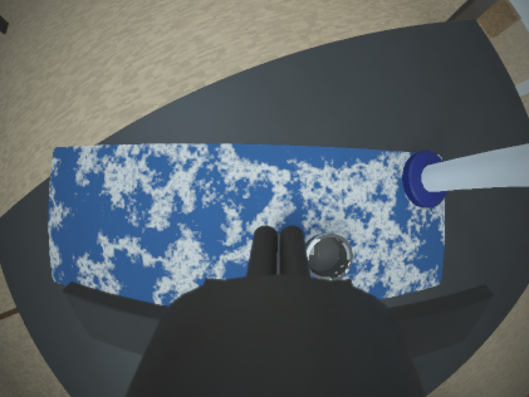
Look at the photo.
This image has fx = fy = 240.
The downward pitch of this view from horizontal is 86 deg.
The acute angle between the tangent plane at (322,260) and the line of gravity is 90 deg.
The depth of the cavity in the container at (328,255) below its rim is 2.9 centimeters.
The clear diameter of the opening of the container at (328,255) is 5.4 centimeters.
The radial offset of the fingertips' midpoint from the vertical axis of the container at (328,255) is 9.8 centimeters.
